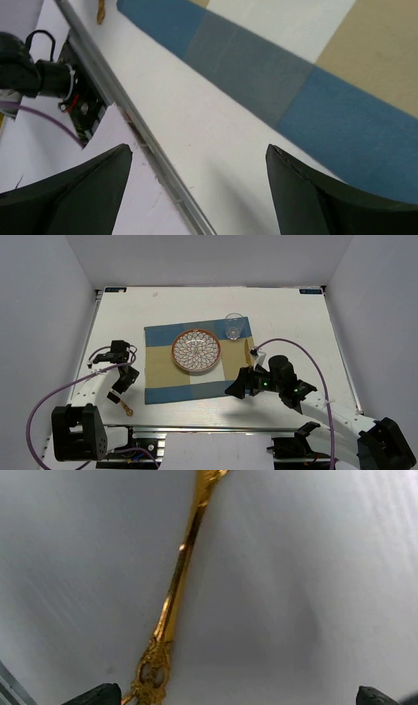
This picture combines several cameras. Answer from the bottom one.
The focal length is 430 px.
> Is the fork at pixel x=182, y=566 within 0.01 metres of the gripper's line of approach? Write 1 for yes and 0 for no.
0
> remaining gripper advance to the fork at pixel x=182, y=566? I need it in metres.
Approx. 0.055 metres.
